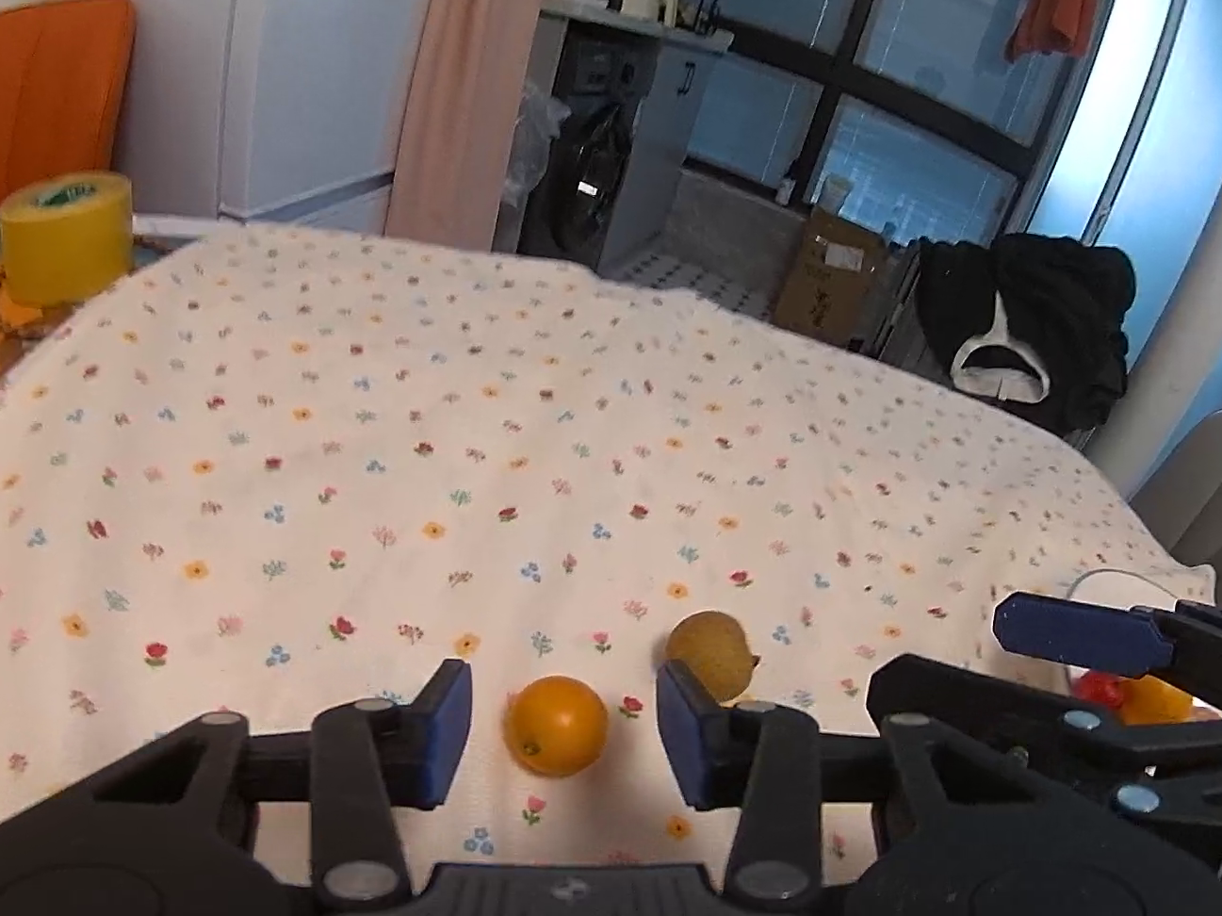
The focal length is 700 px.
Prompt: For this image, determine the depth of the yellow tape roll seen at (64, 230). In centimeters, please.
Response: around 26.7 centimeters

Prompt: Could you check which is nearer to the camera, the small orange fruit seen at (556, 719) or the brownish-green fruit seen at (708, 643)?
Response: the small orange fruit

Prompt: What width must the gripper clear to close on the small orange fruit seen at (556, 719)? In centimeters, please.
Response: around 2.6 centimeters

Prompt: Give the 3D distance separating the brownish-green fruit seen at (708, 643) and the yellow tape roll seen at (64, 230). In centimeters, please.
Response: around 35.3 centimeters

